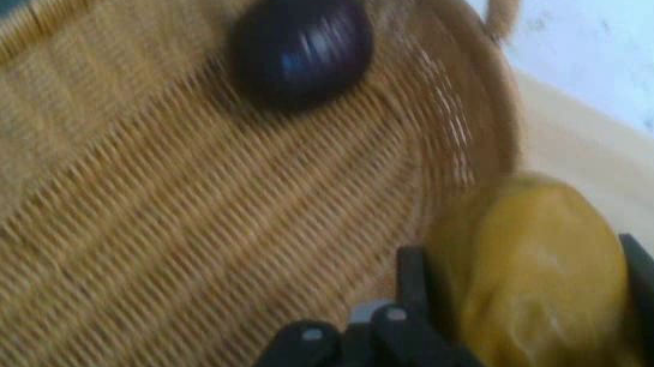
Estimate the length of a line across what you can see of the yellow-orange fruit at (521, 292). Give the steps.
Real size ≈ 4.1 cm
Opposite edges: (449, 307), (627, 272)
Apparent size = √((627 - 449)² + (307 - 272)²) = 181 px
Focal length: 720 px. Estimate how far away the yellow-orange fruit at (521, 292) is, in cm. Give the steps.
Depth = focal length × real size / apparent size = 720 × 4.1 / 181 = 16.3 cm
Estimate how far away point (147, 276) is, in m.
0.386
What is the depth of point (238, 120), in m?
0.421
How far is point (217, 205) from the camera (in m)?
0.403
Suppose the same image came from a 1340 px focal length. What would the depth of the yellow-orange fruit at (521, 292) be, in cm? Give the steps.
Depth = focal length × real size / apparent size = 1340 × 4.1 / 181 = 30.4 cm
